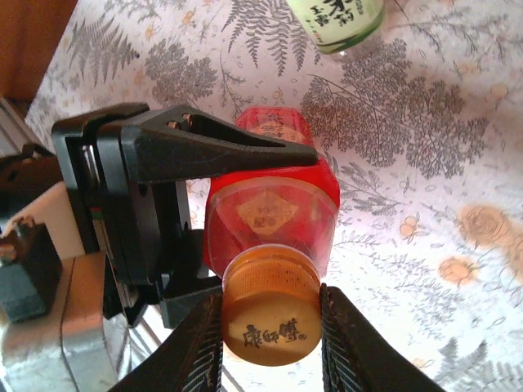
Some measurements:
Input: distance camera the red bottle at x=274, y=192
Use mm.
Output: That's 118 mm.
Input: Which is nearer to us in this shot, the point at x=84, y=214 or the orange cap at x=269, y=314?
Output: The nearer one is the orange cap at x=269, y=314.
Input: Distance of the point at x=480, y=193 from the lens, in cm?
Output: I'd estimate 23.4 cm.
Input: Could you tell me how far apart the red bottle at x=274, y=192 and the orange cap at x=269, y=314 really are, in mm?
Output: My estimate is 48 mm.
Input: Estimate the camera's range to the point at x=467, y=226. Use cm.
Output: The camera is 23.6 cm from the point at x=467, y=226.
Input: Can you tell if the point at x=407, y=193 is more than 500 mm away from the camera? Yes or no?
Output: No.
